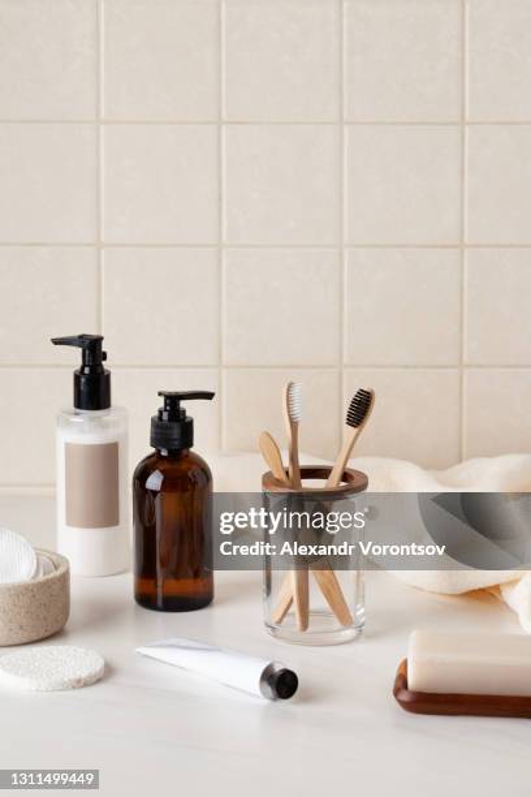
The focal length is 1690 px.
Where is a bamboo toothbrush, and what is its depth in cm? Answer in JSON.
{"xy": [294, 483], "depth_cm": 119.0}
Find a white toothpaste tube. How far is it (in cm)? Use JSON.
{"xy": [227, 667], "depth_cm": 109.2}
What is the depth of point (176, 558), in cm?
122.6
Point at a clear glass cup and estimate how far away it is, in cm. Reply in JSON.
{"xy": [313, 568], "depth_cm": 117.3}
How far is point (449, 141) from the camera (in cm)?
148.7
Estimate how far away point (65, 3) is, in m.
1.478
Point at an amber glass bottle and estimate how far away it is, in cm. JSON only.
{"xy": [172, 513], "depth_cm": 122.9}
